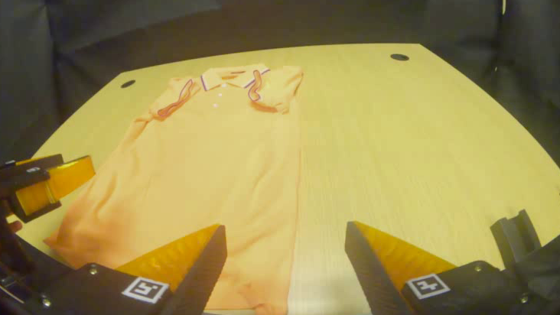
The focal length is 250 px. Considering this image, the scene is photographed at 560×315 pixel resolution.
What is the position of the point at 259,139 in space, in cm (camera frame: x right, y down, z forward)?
(-3.1, -3.1, 37.3)

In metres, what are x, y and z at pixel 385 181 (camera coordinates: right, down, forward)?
(0.131, 0.037, 0.285)

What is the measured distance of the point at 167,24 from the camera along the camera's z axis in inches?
24.33

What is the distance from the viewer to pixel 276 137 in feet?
1.22

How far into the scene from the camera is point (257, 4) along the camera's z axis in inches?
22.89

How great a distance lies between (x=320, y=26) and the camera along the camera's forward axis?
63.6 centimetres

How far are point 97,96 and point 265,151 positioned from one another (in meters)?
0.66

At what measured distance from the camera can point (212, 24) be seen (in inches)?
24.69

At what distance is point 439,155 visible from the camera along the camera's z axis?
0.30m

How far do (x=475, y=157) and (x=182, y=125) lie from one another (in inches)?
19.49

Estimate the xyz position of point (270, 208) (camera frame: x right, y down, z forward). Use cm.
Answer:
(-1.1, 6.7, 27.9)

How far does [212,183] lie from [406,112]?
0.34m

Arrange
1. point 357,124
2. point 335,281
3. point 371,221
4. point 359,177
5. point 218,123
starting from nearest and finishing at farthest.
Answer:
point 335,281 < point 371,221 < point 359,177 < point 357,124 < point 218,123

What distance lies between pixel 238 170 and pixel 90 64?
915mm

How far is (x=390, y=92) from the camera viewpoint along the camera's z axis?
0.44 meters

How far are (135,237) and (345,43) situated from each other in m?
0.78

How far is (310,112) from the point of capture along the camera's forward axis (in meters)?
0.41

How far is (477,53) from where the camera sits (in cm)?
53.9

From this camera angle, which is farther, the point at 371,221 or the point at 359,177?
the point at 359,177

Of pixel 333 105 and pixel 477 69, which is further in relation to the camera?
pixel 477 69

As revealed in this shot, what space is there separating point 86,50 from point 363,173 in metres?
1.06

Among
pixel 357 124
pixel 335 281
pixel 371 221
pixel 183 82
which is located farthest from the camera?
pixel 183 82

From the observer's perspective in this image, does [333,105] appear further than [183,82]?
No
